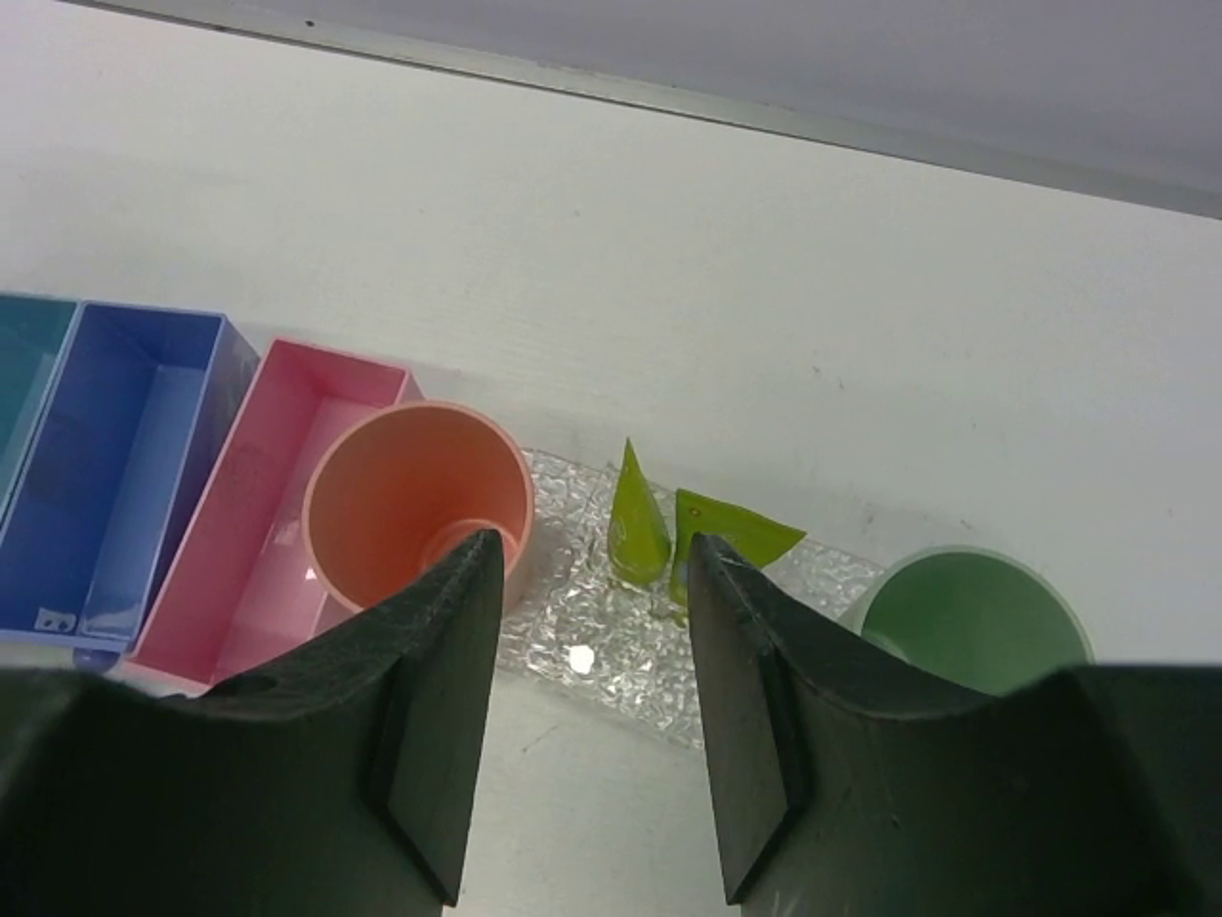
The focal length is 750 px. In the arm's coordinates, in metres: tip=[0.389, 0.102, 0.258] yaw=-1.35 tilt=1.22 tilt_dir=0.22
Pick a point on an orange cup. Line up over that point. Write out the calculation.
Orange cup: at (417, 501)
Spot straight below the gripper: (602, 664)
Offset right in the picture ≈ -0.089 m
Offset up in the picture ≈ 0.071 m
Picture right, in the arm's axes = (cos(yaw), sin(yaw)) = (cos(-1.35), sin(-1.35)) = (0.219, -0.976)
Picture up, in the arm's axes = (-sin(yaw), cos(yaw)) = (0.976, 0.219)
Move = offset right * picture right + offset up * picture up = -0.089 * (0.219, -0.976) + 0.071 * (0.976, 0.219) = (0.050, 0.102) m
Target = tip + move = (0.389, 0.102) + (0.050, 0.102) = (0.439, 0.204) m
Distance to move = sqrt(0.050^2 + 0.102^2) = 0.114 m
Lined up to begin with (within 0.02 m)? 0.114 >= 0.02, so no
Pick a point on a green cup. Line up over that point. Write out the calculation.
Green cup: at (969, 621)
Spot straight below the gripper: (602, 664)
Offset right in the picture ≈ 0.158 m
Offset up in the picture ≈ 0.011 m
Picture right, in the arm's axes = (cos(yaw), sin(yaw)) = (cos(-1.35), sin(-1.35)) = (0.219, -0.976)
Picture up, in the arm's axes = (-sin(yaw), cos(yaw)) = (0.976, 0.219)
Move = offset right * picture right + offset up * picture up = 0.158 * (0.219, -0.976) + 0.011 * (0.976, 0.219) = (0.045, -0.152) m
Target = tip + move = (0.389, 0.102) + (0.045, -0.152) = (0.434, -0.050) m
Distance to move = sqrt(0.045^2 + (-0.152)^2) = 0.159 m
Lined up to begin with (within 0.02 m)? 0.159 >= 0.02, so no
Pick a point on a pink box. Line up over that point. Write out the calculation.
Pink box: at (239, 526)
Spot straight below the gripper: (602, 664)
Offset right in the picture ≈ -0.183 m
Offset up in the picture ≈ 0.064 m
Picture right, in the arm's axes = (cos(yaw), sin(yaw)) = (cos(-1.35), sin(-1.35)) = (0.219, -0.976)
Picture up, in the arm's axes = (-sin(yaw), cos(yaw)) = (0.976, 0.219)
Move = offset right * picture right + offset up * picture up = -0.183 * (0.219, -0.976) + 0.064 * (0.976, 0.219) = (0.022, 0.193) m
Target = tip + move = (0.389, 0.102) + (0.022, 0.193) = (0.411, 0.295) m
Distance to move = sqrt(0.022^2 + 0.193^2) = 0.194 m
Lined up to begin with (within 0.02 m)? 0.194 >= 0.02, so no
